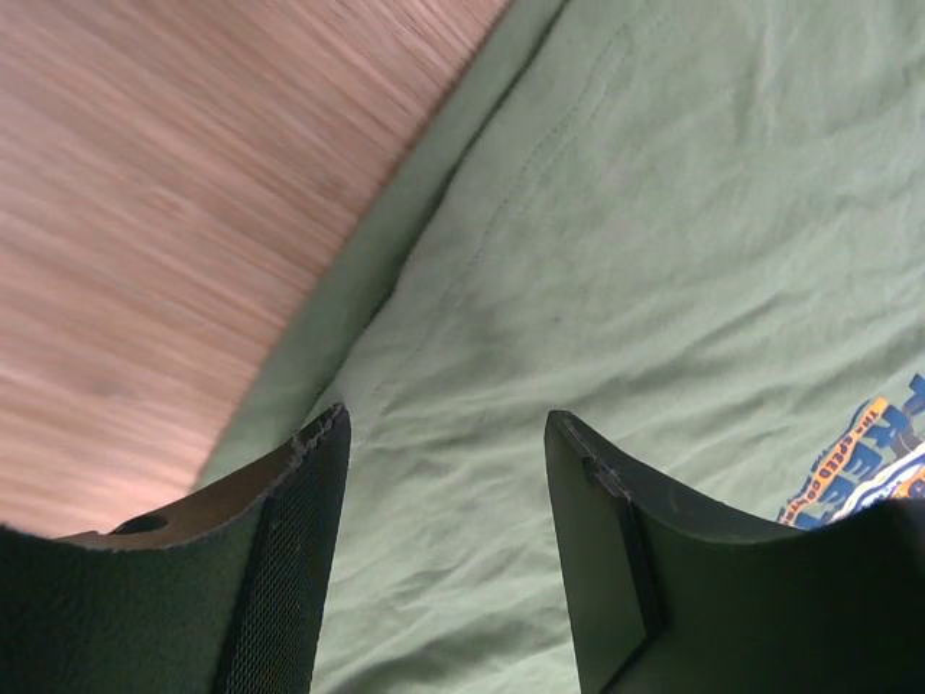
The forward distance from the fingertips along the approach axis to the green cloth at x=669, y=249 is 5.7 centimeters.
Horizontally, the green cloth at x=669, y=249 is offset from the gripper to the right.
